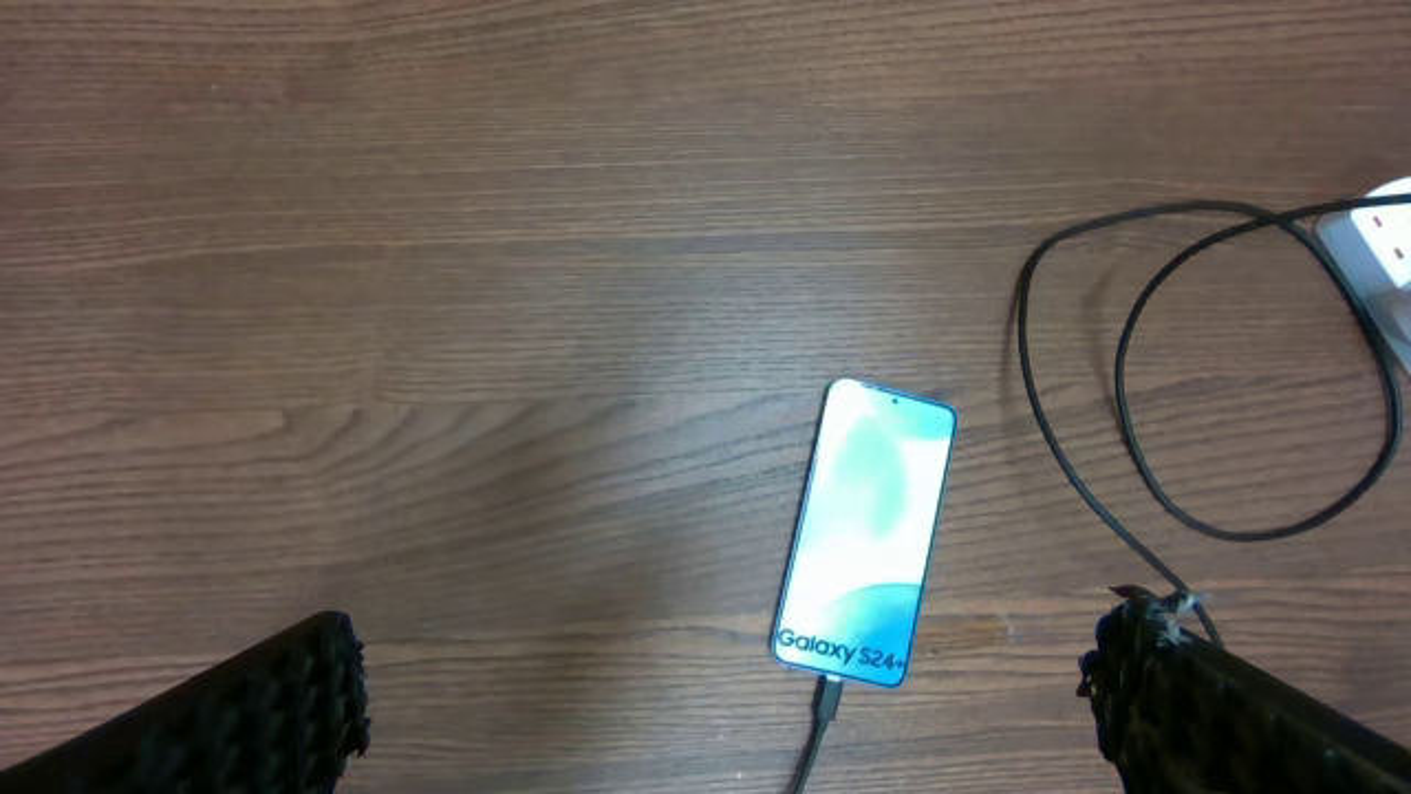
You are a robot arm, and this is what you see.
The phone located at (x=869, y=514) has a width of 0.075 metres.
